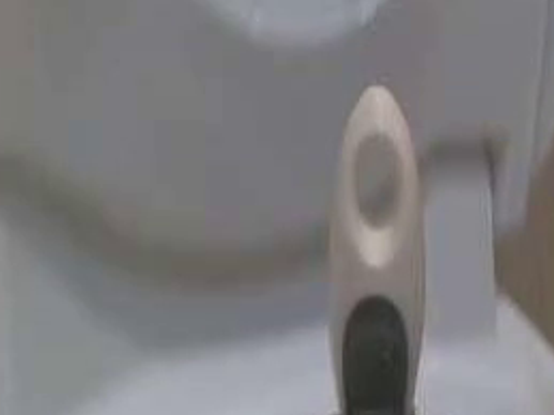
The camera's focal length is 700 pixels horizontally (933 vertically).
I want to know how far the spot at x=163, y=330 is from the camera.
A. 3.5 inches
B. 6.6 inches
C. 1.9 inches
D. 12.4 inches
D
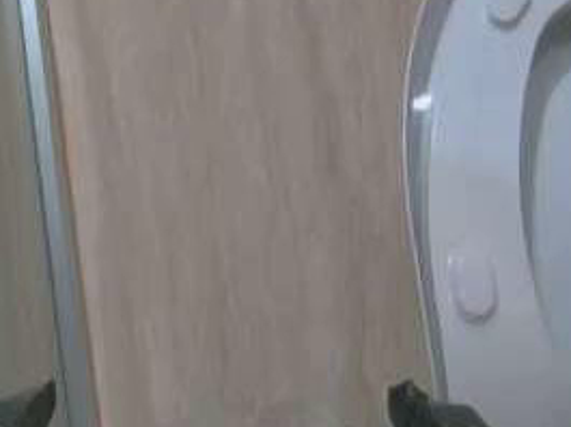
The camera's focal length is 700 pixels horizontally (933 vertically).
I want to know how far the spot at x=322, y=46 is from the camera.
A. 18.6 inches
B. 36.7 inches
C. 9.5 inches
B
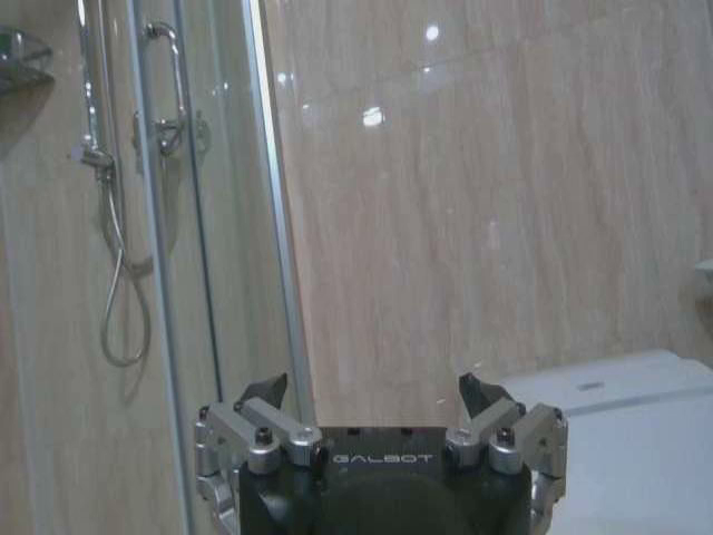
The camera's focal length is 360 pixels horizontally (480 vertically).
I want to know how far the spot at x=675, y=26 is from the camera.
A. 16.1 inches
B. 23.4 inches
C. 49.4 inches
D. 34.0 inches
D
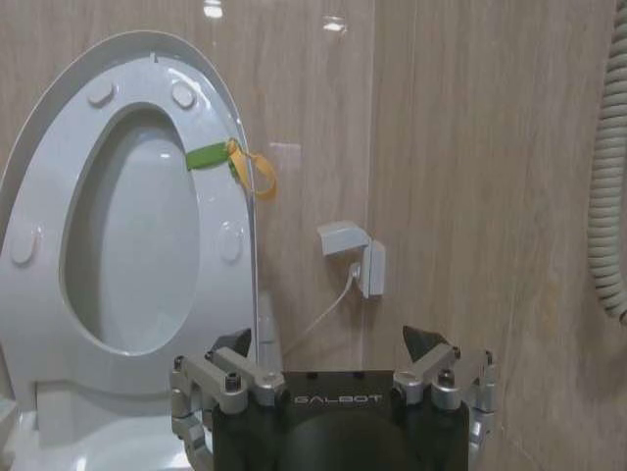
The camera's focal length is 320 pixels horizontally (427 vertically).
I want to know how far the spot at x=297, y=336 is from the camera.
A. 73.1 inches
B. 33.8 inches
B
